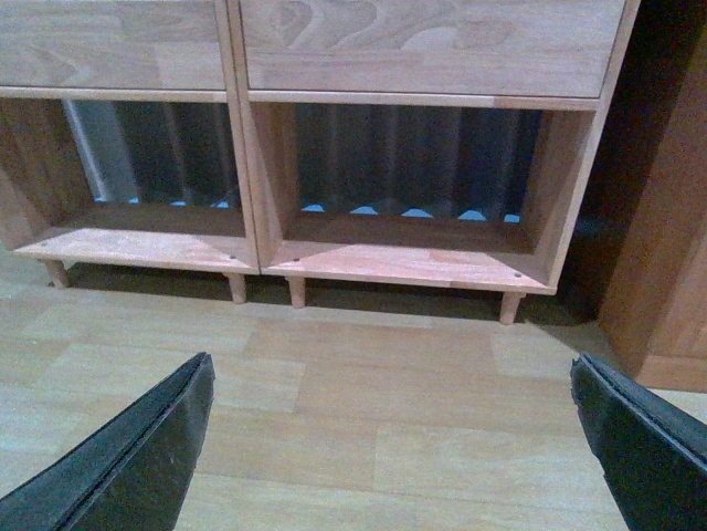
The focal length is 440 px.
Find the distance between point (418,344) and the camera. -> about 89.4 cm
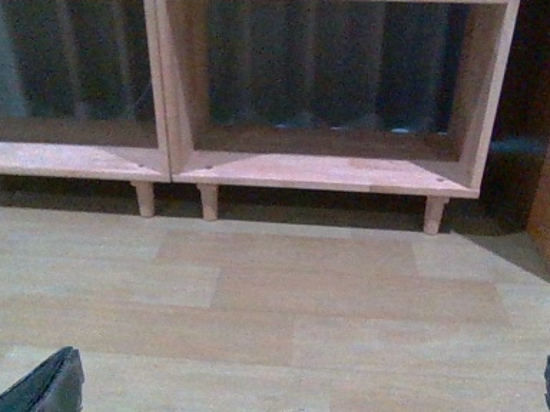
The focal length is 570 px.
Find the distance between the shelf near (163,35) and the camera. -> about 100.7 cm
